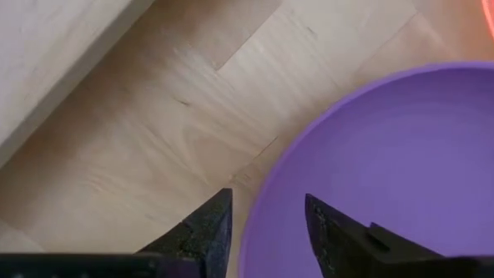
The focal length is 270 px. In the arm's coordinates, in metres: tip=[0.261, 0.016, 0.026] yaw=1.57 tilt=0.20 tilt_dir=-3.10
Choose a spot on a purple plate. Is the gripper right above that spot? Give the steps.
Purple plate: pixel (396, 174)
Going straight down, the gripper lands at: (261, 178)
Offset right in the picture ≈ 0.072 m
Offset up in the picture ≈ 0.001 m
Picture right, in the arm's axes = (cos(yaw), sin(yaw)) = (cos(1.57), sin(1.57)) = (0.001, 1.000)
Picture up, in the arm's axes = (-sin(yaw), cos(yaw)) = (-1.000, 0.001)
Move = offset right × picture right + offset up × picture up = 0.072 × (0.001, 1.000) + 0.001 × (-1.000, 0.001) = (-0.001, 0.072) m
Goal = tip + move = (0.261, 0.016) + (-0.001, 0.072) = (0.260, 0.088) m
Distance to move = √((-0.001)² + 0.072²) = 0.072 m
Lined up (within 0.02 m)? 0.072 ≥ 0.02, so no
